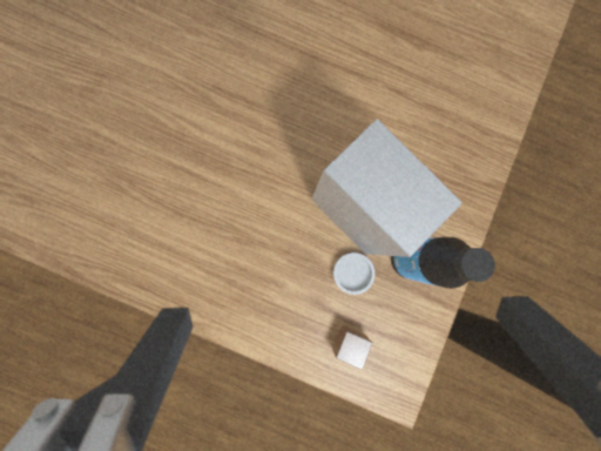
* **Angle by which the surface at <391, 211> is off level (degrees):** 0
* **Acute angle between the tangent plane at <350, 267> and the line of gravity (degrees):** 90
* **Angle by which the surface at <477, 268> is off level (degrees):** 0
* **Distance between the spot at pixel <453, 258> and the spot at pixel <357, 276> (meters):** 0.15
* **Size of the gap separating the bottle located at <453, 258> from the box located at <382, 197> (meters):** 0.02
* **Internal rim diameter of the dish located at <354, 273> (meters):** 0.05
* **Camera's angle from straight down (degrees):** 5
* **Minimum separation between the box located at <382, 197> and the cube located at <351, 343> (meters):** 0.10
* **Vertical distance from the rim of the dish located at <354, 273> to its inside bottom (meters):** 0.01
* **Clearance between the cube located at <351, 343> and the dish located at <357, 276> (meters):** 0.04
